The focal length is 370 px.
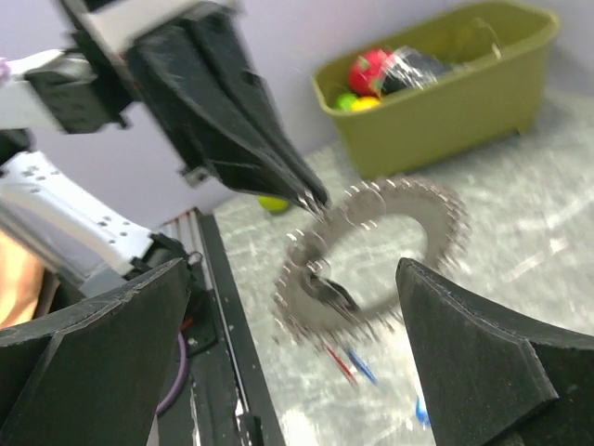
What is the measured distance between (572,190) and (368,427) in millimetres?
435

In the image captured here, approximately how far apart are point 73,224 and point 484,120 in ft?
2.09

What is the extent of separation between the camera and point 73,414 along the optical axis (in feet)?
0.25

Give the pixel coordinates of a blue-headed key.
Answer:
(421, 411)

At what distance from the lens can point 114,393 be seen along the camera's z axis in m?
0.09

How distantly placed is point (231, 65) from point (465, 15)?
0.72 metres

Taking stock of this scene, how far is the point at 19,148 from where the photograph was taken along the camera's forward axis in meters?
0.45

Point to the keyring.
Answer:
(444, 215)

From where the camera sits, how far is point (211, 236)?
0.77 m

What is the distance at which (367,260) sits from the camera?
56.6cm

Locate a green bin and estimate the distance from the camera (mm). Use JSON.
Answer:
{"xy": [445, 101], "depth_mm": 561}

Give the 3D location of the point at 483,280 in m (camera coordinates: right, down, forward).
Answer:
(0.232, 0.077, 0.471)

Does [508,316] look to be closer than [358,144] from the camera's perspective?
Yes

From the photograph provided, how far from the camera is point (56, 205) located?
46.8 cm

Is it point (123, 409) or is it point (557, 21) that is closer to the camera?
point (123, 409)

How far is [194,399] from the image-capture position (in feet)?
1.63

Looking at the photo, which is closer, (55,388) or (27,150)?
(55,388)

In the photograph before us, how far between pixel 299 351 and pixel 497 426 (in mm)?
445

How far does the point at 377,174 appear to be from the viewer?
0.66 metres

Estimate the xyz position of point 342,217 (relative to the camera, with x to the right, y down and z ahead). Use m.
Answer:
(0.022, -0.002, 0.205)
